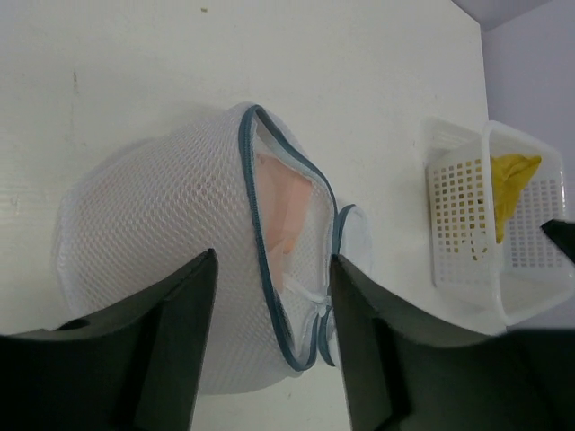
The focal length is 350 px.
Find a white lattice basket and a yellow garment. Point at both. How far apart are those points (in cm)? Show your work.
White lattice basket: pixel (519, 277), depth ≈ 65.7 cm
Yellow garment: pixel (514, 171), depth ≈ 59.7 cm
Offset in the image plane ≈ 20.0 cm
Depth offset = 65.7 - 59.7 = 6.0 cm
Straight-line distance = √(offset in the image plane² + depth offset²) = √(20.0² + 6.0²) = 20.9 cm
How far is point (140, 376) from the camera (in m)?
0.08
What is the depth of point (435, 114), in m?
0.57
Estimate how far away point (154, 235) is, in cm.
17.5
